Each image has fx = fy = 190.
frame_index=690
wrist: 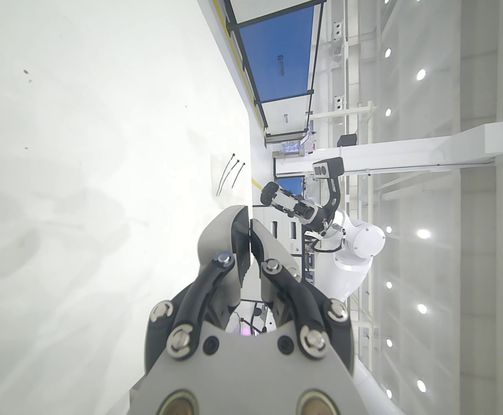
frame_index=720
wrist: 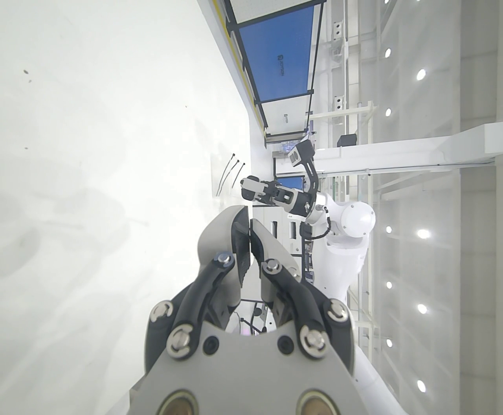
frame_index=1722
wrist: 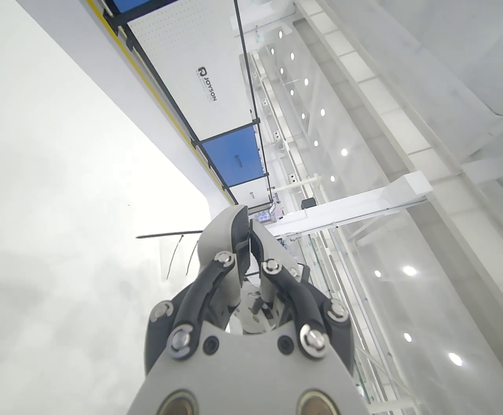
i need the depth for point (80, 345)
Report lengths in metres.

0.20 m

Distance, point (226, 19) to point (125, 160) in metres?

1.77 m

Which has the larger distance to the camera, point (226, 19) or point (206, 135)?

point (206, 135)

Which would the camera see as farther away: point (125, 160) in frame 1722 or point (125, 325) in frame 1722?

point (125, 160) in frame 1722

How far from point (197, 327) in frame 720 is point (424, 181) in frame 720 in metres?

4.26 m

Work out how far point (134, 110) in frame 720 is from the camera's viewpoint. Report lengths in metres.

0.20 m

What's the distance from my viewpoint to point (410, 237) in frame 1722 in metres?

2.89 m

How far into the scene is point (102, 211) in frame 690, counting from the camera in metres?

0.17 m

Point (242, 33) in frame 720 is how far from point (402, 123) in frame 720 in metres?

3.29 m

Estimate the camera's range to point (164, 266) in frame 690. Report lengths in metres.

0.25 m

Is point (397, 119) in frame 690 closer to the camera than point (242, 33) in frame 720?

no

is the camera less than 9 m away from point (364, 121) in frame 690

yes

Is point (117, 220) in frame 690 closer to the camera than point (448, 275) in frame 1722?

yes

